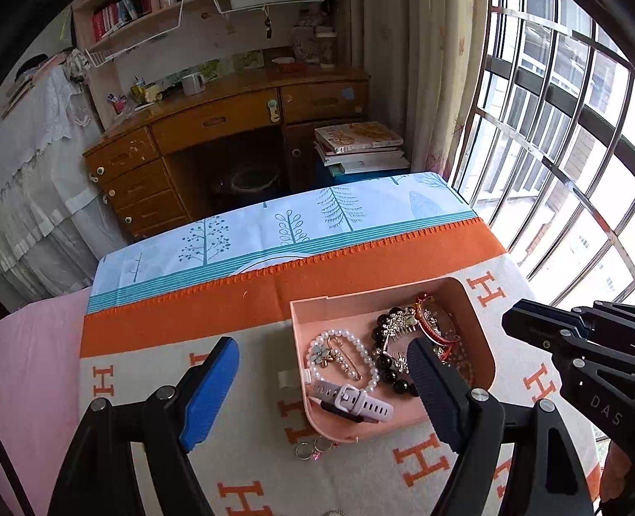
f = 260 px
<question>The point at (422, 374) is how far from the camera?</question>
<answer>9.2 cm</answer>
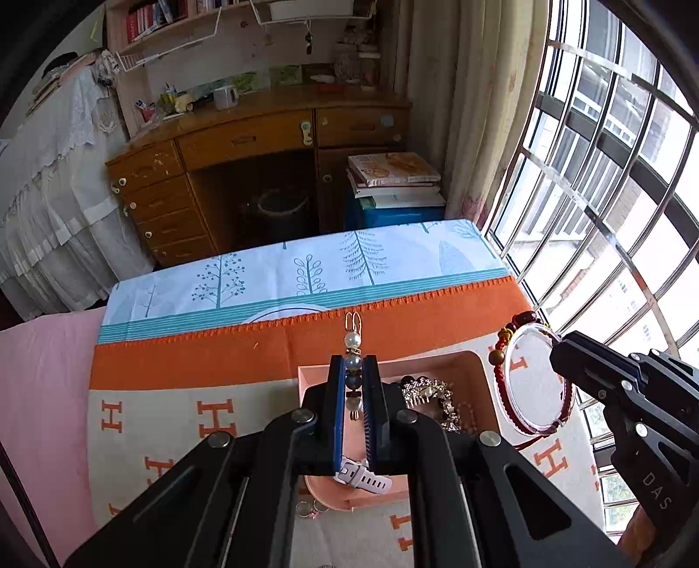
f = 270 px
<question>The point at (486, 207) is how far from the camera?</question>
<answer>58.2 cm</answer>
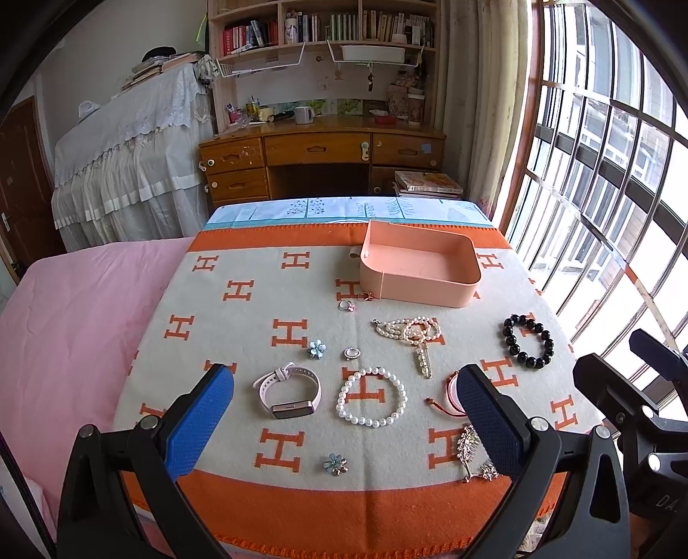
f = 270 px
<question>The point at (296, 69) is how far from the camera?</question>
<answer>114.8 cm</answer>
